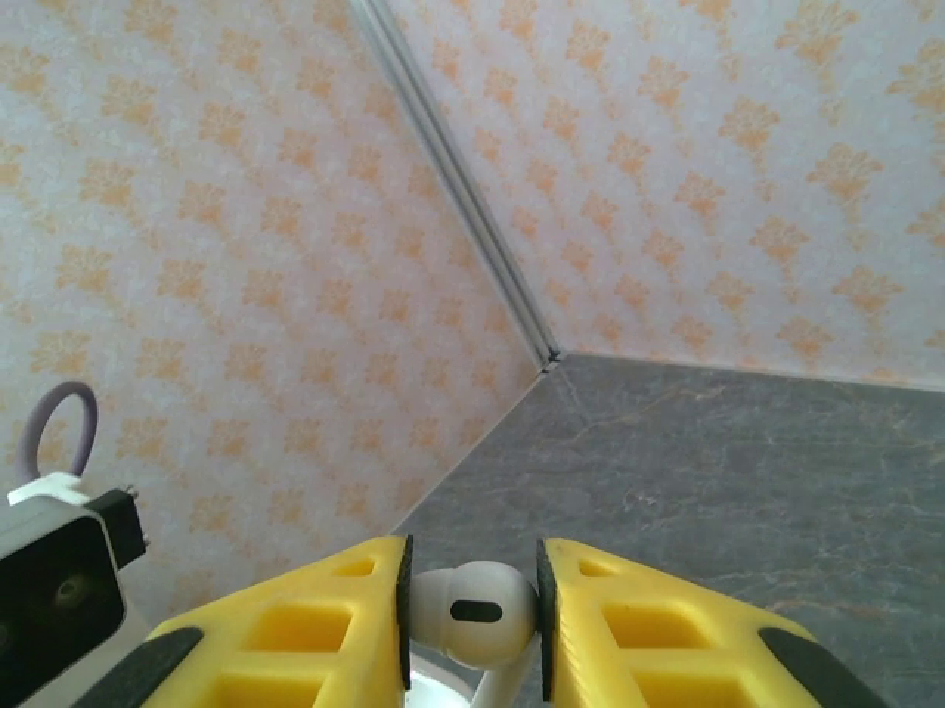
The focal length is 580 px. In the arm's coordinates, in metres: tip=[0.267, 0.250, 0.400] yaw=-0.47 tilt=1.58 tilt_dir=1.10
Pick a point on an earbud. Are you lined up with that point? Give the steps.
Earbud: at (474, 611)
Spot straight below the gripper: (480, 566)
Gap right in the picture ≈ -0.002 m
Gap up in the picture ≈ -0.008 m
Picture right, in the arm's axes = (cos(yaw), sin(yaw)) = (cos(-0.47), sin(-0.47)) = (0.892, -0.453)
Picture up, in the arm's axes = (-sin(yaw), cos(yaw)) = (0.453, 0.892)
Move = gap right · picture right + gap up · picture up = -0.002 · (0.892, -0.453) + (-0.008) · (0.453, 0.892) = (-0.005, -0.006) m
Goal = tip + move = (0.267, 0.250) + (-0.005, -0.006) = (0.262, 0.244) m
Length of the move = √((-0.005)² + (-0.006)²) = 0.008 m
Lined up (within 0.02 m)? 0.008 < 0.02, so yes
